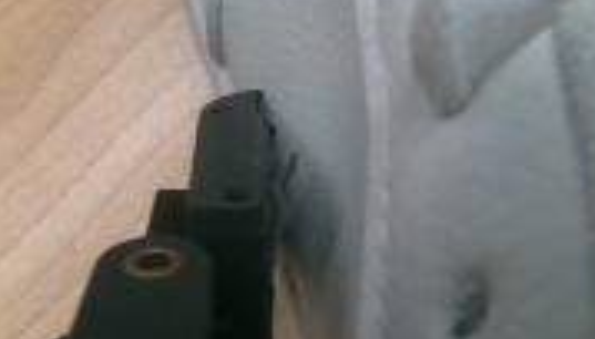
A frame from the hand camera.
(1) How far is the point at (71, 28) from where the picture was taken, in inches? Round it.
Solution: Somewhere near 6 inches.
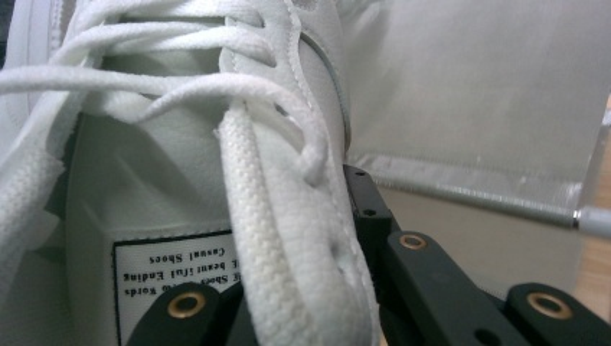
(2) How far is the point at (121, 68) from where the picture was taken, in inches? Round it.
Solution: Somewhere near 3 inches.
